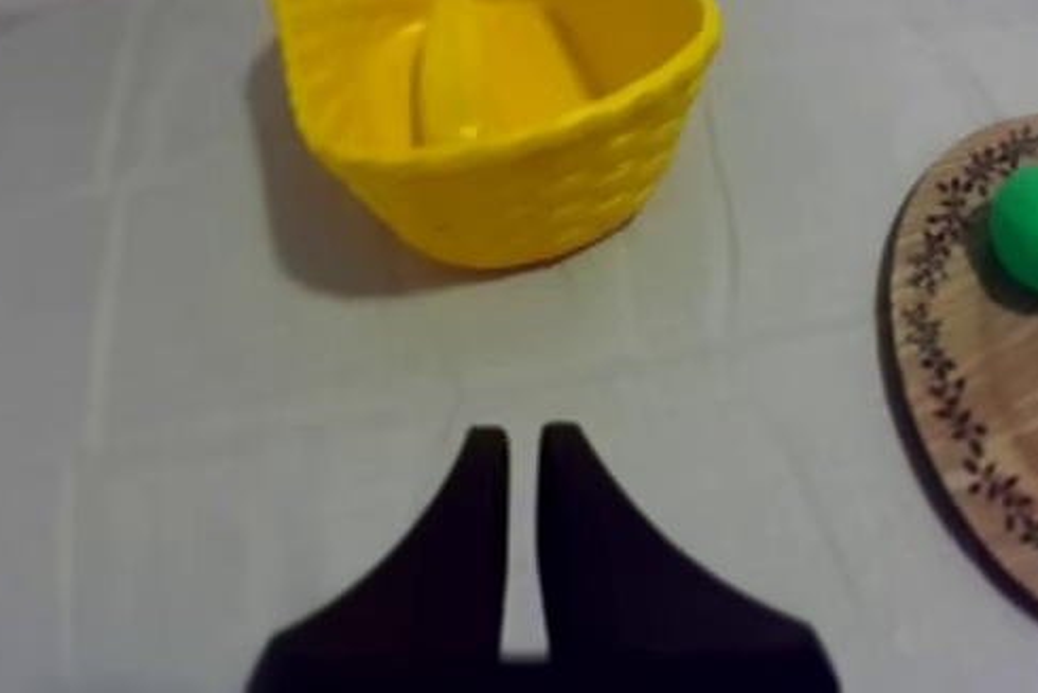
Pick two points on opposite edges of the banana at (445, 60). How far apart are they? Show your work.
Real size ≈ 3.9 cm
Endpoints: (421, 61), (484, 59)
Apparent size = √((484 - 421)² + (61 - 59)²) = 63 px
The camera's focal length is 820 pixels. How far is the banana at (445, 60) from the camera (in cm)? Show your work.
Depth = focal length × real size / apparent size = 820 × 3.9 / 63 = 50.8 cm
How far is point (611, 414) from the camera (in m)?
0.374
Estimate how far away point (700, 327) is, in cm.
39.2
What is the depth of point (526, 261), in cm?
40.6
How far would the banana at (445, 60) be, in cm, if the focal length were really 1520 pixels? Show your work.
Depth = focal length × real size / apparent size = 1520 × 3.9 / 63 = 94.1 cm
